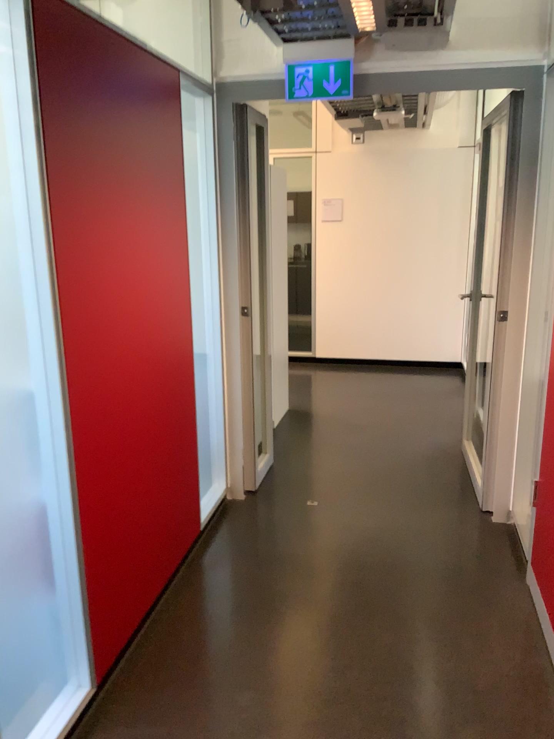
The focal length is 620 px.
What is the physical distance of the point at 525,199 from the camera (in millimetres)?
2809

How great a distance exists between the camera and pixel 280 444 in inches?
170

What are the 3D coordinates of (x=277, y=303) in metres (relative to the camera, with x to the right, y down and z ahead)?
(0.01, -0.44, 4.62)

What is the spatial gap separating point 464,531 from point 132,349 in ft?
6.37

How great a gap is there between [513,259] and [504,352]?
450 millimetres

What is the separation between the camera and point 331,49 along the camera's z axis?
276cm

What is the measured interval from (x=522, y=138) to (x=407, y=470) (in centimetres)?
202

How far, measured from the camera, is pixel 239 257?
327cm

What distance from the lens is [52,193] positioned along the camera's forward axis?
1679 mm

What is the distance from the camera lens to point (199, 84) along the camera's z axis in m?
3.00

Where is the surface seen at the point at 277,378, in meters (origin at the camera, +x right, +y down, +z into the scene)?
(0.01, 0.13, 4.69)

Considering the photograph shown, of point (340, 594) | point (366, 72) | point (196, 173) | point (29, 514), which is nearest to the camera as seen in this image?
point (29, 514)

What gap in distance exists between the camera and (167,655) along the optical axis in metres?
2.27

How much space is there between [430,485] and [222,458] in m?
1.24

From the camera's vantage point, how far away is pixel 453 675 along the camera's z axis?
2.15m

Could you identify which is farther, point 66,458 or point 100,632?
point 100,632

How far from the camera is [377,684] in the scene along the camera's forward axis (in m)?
2.12

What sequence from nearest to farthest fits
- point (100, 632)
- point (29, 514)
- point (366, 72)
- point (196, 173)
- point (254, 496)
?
point (29, 514), point (100, 632), point (366, 72), point (196, 173), point (254, 496)

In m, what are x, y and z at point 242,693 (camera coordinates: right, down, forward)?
(-0.11, 1.12, 2.09)

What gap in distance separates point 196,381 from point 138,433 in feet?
3.44

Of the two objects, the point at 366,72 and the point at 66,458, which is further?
the point at 366,72

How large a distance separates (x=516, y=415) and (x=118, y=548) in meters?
1.99

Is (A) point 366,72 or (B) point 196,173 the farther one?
(B) point 196,173
